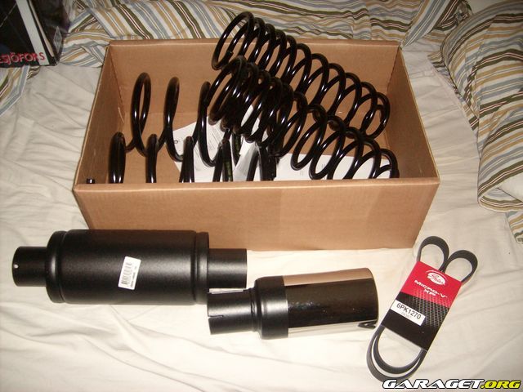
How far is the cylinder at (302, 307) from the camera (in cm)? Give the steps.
Opposite edges: (207, 313), (378, 297)
Physical span ≈ 28.5 cm
Span in pixels = √((378 - 207)² + (313 - 297)²) = 172 px
Focal length ≈ 530 px
Depth = focal length × physical span / span in pixels = 530 × 28.5 / 172 = 87.8 cm
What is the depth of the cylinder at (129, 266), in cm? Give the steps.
Opposite edges: (12, 266), (247, 266)
Physical span ≈ 40.2 cm
Span in pixels = 247 - 12 = 235 px
Depth = focal length × physical span / span in pixels = 530 × 40.2 / 235 = 90.7 cm
